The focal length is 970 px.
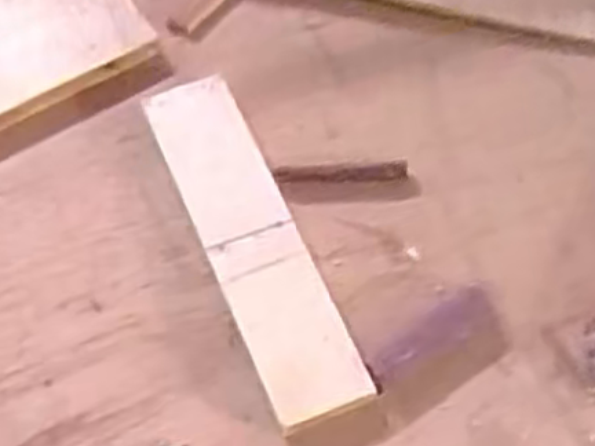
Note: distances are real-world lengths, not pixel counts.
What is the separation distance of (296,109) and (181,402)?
25.0 cm

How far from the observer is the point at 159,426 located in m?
0.634

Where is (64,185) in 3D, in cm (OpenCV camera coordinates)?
(-17.3, -2.8, 72.1)

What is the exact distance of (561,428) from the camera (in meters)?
0.625

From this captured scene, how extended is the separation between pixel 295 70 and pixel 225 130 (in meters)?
0.082

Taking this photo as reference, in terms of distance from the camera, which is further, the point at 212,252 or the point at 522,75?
the point at 522,75

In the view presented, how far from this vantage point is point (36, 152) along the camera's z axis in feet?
2.432

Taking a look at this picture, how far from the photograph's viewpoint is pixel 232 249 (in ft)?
2.247

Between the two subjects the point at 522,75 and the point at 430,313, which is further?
the point at 522,75

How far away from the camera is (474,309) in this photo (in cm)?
66.1

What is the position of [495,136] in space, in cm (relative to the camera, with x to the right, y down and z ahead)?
(14.7, -6.4, 72.1)

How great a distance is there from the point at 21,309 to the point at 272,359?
18.0cm

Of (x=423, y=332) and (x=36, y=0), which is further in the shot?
(x=36, y=0)

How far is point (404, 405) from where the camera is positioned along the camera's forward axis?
631 mm

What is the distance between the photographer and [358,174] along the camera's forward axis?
28.55 inches

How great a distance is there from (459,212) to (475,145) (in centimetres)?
5.7

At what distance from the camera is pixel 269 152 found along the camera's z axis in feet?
2.445

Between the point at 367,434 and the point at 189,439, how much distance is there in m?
0.117

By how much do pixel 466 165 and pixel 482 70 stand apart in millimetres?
93

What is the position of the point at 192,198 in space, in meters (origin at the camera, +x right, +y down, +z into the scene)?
(-0.077, -0.017, 0.707)

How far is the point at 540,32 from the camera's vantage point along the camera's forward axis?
0.793m
